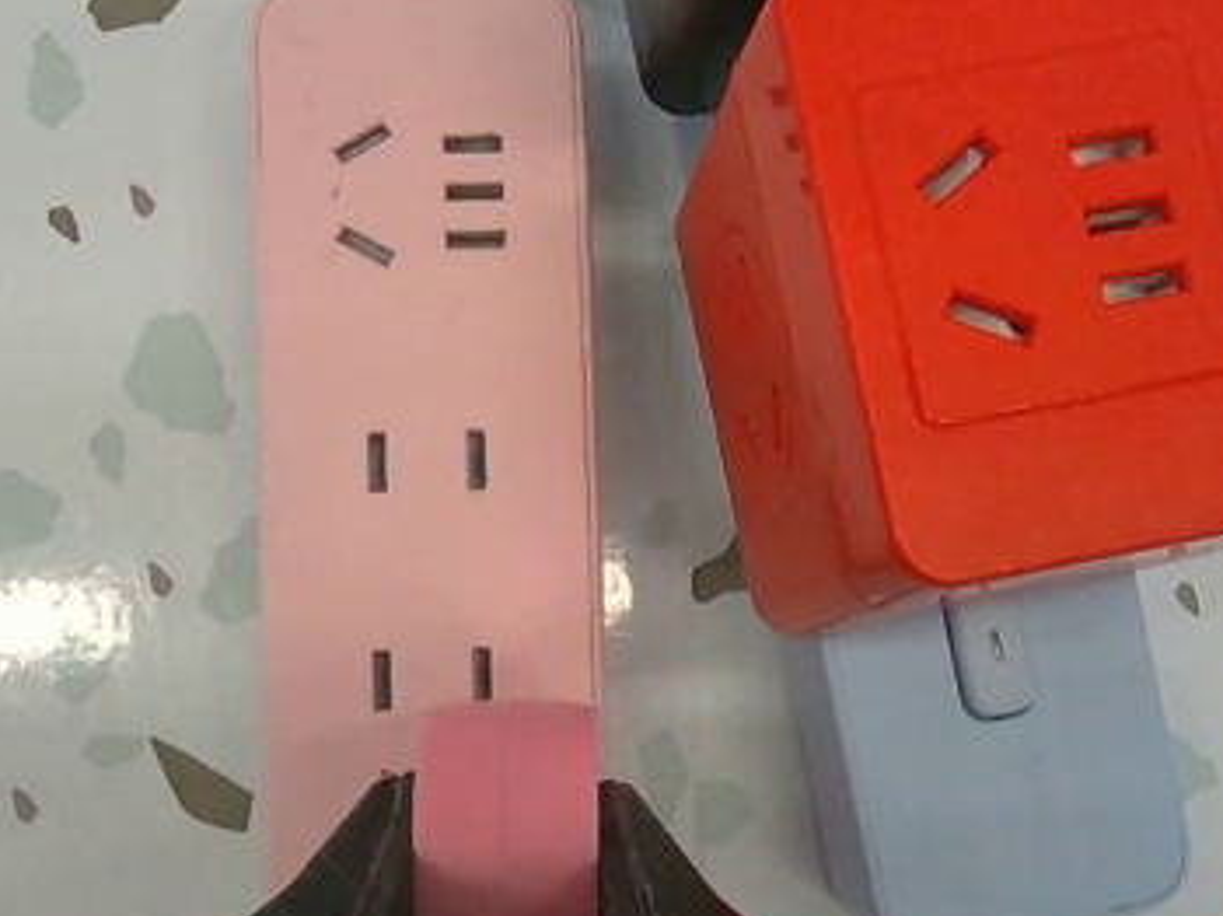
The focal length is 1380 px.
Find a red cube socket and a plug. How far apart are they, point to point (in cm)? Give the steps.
Red cube socket: at (1088, 263), depth ≈ 11.9 cm
Plug: at (417, 159), depth ≈ 17.8 cm
Difference across the image ≈ 7.0 cm
Depth difference = 17.8 - 11.9 = 5.9 cm
Distance = sqrt(difference across the image^2 + depth difference^2) = sqrt(7.0^2 + 5.9^2) = 9.2 cm
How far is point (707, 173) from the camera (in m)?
0.16
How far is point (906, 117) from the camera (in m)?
0.12
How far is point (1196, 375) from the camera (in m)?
0.12
